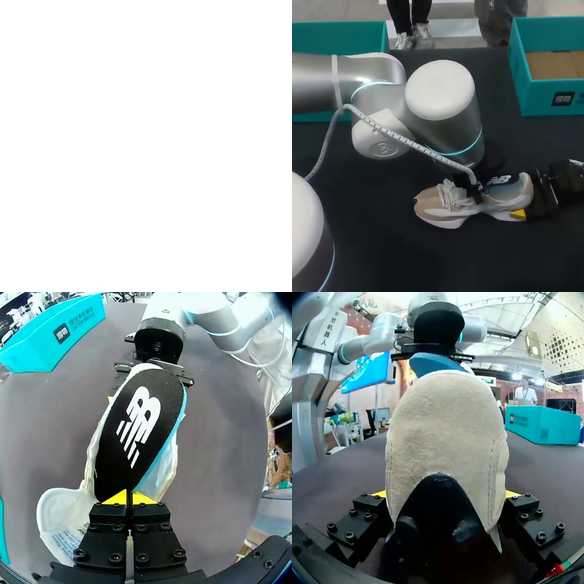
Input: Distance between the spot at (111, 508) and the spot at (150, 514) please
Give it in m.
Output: 0.028 m
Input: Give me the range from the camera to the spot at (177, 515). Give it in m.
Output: 0.191 m
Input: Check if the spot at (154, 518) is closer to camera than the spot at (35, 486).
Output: yes
